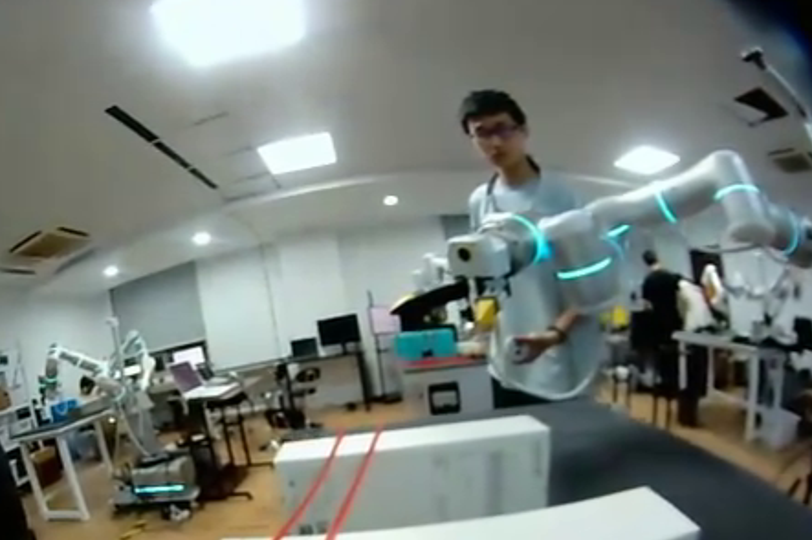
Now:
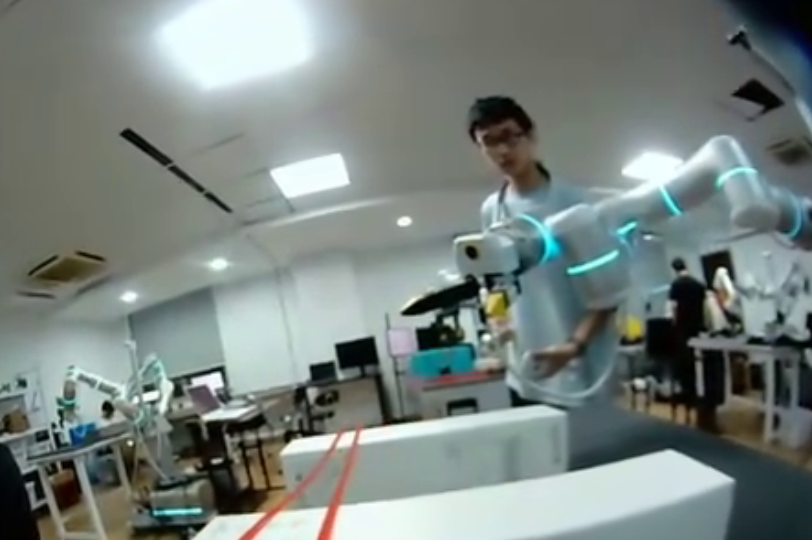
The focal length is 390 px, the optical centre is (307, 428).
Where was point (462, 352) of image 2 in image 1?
[445, 334]
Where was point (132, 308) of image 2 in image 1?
[114, 282]
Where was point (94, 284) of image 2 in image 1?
[76, 259]
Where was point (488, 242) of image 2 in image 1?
[481, 245]
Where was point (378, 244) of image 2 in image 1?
[363, 222]
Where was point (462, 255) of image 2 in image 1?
[454, 256]
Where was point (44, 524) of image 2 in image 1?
[28, 503]
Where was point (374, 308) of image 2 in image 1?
[357, 285]
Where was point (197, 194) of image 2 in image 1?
[181, 170]
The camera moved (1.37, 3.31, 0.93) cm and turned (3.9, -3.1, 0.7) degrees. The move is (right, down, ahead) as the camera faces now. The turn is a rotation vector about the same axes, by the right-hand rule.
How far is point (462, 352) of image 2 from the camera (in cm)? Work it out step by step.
Match in image 1: (445, 334)
Lens distortion: too large to triangulate
Depth by eye ≈ 208.0 cm
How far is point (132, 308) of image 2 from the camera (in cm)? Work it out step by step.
Match in image 1: (114, 282)
Lens distortion: too large to triangulate
Depth by eye ≈ 517.8 cm
